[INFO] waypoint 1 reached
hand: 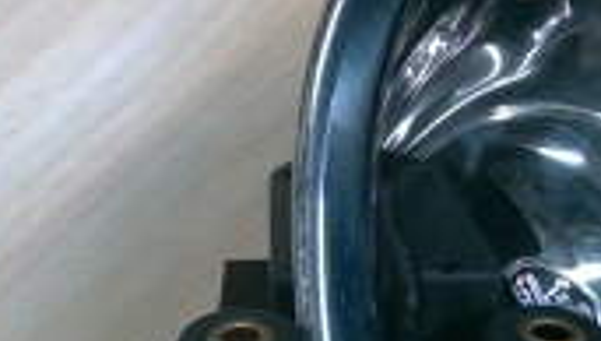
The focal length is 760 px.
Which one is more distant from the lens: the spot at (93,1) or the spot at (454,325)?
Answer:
spot at (93,1)
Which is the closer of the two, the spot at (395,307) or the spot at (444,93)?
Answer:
spot at (395,307)
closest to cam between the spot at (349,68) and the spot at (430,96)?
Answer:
spot at (349,68)
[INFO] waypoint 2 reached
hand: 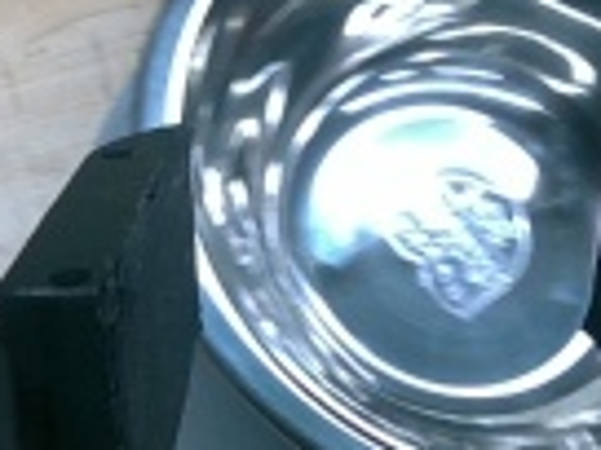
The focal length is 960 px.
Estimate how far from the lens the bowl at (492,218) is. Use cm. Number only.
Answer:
21.7
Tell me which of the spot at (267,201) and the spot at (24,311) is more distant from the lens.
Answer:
spot at (267,201)
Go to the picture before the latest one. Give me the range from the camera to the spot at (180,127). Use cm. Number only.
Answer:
16.2
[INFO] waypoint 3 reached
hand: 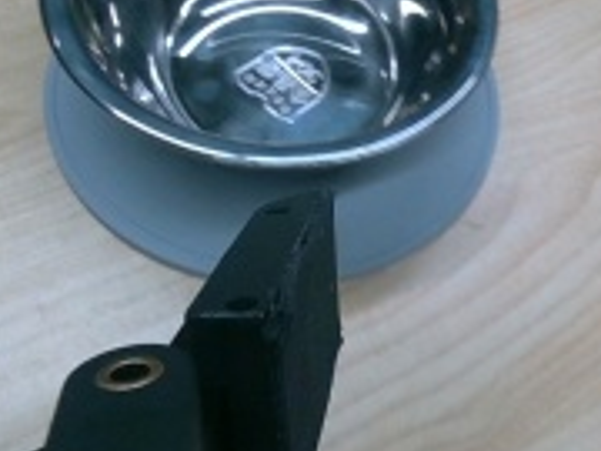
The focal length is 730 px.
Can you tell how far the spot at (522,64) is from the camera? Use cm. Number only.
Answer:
28.8
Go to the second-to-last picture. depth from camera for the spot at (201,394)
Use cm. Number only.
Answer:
19.2
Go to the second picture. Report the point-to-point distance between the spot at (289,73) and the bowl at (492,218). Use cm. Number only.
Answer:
5.7
